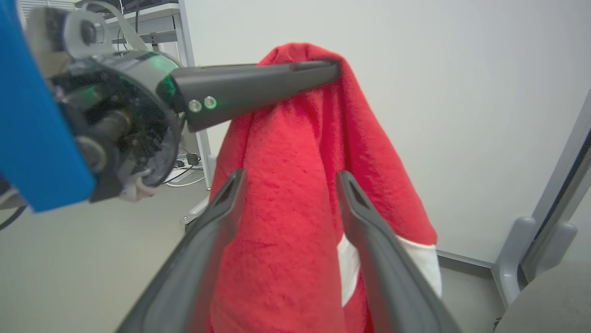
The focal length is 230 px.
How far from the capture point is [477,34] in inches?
16.35

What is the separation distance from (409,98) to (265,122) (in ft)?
1.650

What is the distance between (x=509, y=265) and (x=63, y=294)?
1.223m

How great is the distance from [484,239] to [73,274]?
119.7 cm

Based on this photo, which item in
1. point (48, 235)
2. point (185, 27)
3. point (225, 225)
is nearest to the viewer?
point (225, 225)

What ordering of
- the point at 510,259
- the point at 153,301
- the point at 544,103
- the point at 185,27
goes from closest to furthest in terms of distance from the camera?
the point at 153,301
the point at 544,103
the point at 510,259
the point at 185,27

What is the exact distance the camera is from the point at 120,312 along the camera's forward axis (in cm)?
56.1

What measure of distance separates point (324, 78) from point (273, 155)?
1.71 inches

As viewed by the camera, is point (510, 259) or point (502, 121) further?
point (510, 259)

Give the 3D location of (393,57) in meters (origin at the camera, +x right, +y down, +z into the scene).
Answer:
(0.217, -0.236, 0.491)

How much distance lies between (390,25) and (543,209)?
53.8cm

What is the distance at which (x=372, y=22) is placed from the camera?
481 mm

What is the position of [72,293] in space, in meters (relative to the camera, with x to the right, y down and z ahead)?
(-0.636, 0.370, 0.611)

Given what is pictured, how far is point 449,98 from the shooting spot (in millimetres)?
477

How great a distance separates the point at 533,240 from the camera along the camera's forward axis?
0.524 meters

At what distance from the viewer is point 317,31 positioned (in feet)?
1.756

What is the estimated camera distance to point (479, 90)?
449 millimetres

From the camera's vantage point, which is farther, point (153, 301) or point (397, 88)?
point (397, 88)

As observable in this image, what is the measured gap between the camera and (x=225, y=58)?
2.202 ft

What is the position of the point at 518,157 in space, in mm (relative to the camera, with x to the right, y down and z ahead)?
(482, -15, 465)

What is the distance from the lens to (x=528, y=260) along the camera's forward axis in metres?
0.541

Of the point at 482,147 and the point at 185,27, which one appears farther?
the point at 185,27

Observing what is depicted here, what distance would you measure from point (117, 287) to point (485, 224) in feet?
3.314
